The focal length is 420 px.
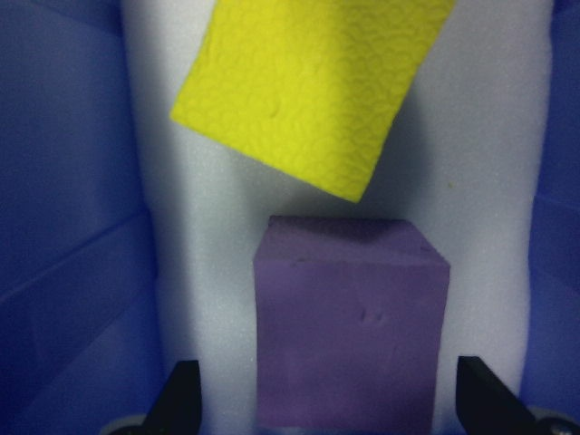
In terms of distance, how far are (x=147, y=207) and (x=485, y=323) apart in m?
0.159

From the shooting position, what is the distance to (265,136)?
0.118 meters

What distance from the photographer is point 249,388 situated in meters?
0.198

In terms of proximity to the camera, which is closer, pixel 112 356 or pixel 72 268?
pixel 72 268

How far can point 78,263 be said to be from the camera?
5.31 inches

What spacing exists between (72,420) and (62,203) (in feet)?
0.226

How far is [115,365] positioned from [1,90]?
102mm

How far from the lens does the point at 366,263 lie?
0.124 meters

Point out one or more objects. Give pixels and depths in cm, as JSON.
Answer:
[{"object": "yellow block", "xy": [308, 91], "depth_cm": 11.6}, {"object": "purple block", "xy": [349, 325], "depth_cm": 12.8}]

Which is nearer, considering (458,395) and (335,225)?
(458,395)

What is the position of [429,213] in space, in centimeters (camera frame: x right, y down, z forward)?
(5.8, -0.2, 17.9)

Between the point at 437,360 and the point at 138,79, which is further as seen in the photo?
the point at 138,79

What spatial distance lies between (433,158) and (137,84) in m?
0.124

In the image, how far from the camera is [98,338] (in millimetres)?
146

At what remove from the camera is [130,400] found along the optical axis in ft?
0.554

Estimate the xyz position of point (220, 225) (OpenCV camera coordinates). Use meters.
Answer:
(-0.031, 0.003, 0.181)

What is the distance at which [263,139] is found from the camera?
0.118 m

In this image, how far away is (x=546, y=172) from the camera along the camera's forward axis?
17.1 centimetres
